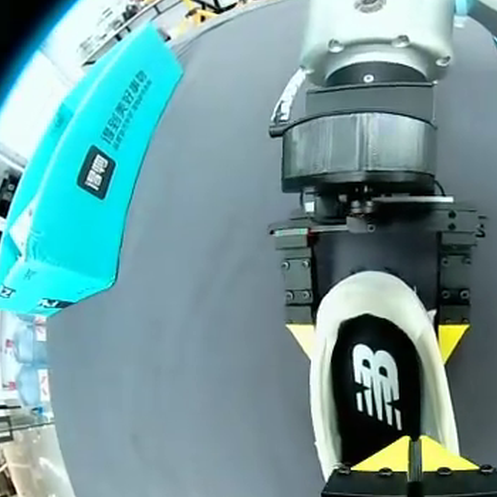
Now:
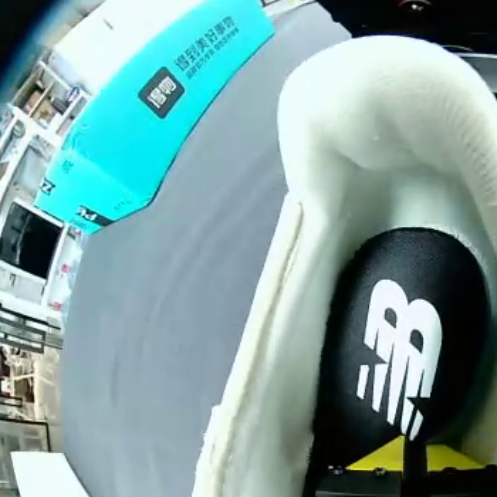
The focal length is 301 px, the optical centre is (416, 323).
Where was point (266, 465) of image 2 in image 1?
[323, 459]
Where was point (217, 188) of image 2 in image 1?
[178, 261]
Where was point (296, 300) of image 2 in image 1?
[319, 380]
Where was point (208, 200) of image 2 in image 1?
[172, 274]
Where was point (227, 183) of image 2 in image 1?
[187, 257]
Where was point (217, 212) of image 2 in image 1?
[187, 285]
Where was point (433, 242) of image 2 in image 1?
[372, 319]
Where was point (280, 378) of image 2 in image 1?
[319, 416]
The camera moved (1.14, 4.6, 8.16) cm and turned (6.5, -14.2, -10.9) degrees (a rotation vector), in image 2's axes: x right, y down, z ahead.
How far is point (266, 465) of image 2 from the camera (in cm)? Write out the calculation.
In image 1: (323, 459)
Lens distortion: too large to triangulate
Depth by eye ≈ 6.7 cm
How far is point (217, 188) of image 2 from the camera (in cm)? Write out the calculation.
In image 1: (178, 261)
Lens distortion: too large to triangulate
Depth by eye ≈ 19.5 cm
